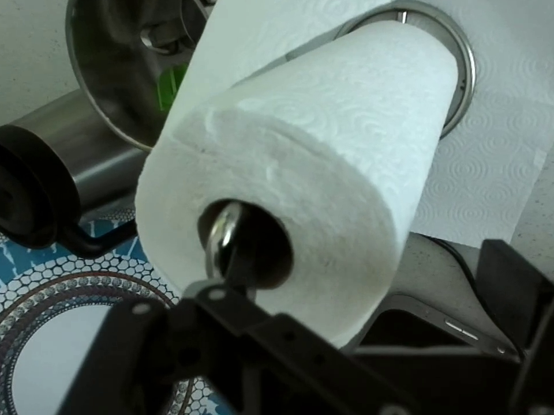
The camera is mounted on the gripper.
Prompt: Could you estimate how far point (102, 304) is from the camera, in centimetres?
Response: 55.3

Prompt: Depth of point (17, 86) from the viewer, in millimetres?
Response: 612

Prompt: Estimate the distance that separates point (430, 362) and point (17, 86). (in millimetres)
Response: 689

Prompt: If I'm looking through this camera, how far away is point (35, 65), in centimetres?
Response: 57.8

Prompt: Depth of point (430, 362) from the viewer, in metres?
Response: 0.093

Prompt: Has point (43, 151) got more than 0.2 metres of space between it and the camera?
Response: yep

